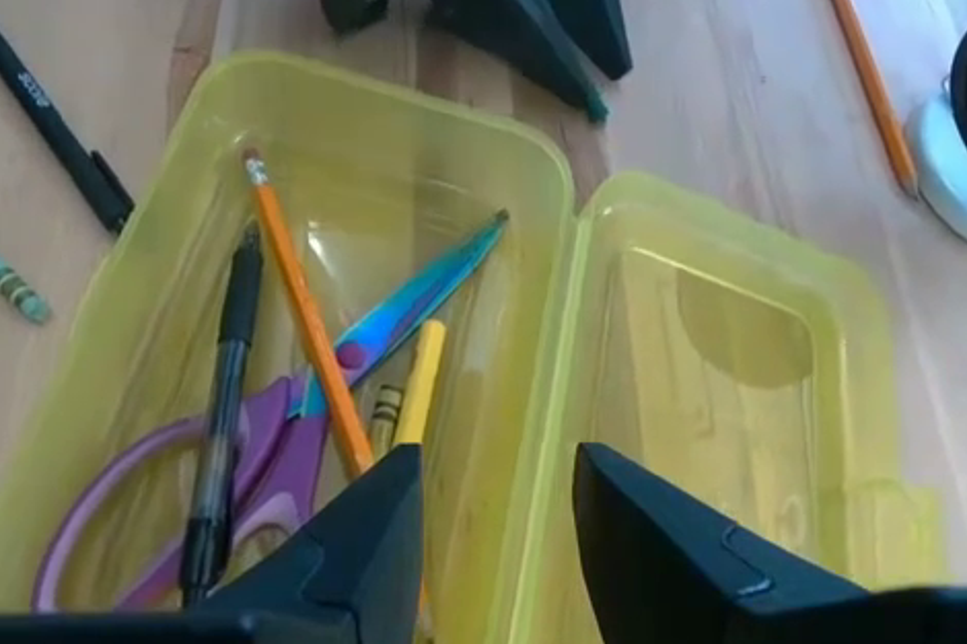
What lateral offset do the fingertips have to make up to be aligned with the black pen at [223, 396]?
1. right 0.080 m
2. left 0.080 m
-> 2
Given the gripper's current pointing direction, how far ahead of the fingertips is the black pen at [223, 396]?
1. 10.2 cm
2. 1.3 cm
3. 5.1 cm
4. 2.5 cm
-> 1
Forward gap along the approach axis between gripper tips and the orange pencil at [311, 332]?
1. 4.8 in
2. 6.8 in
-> 1
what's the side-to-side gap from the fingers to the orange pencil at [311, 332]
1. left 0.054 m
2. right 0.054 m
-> 1
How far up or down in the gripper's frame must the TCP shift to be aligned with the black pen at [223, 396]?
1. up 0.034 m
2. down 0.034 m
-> 2
